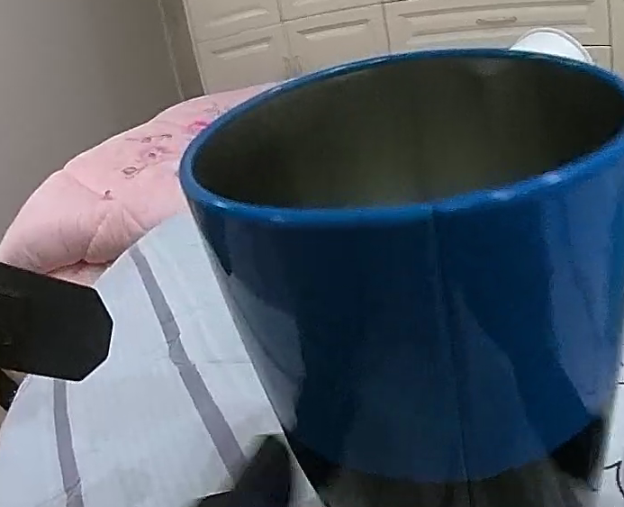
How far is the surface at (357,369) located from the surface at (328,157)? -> 1.9 inches
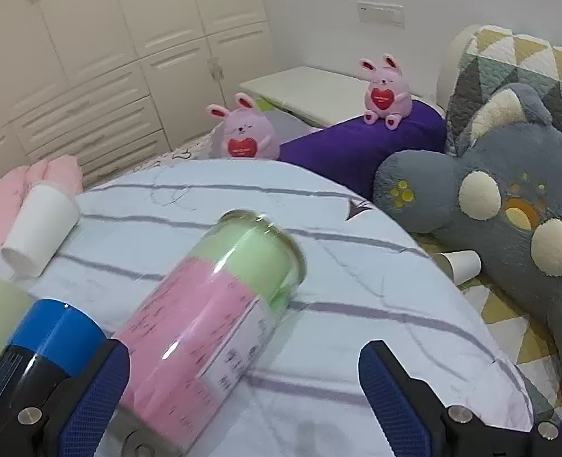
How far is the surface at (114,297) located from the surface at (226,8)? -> 75.2 inches
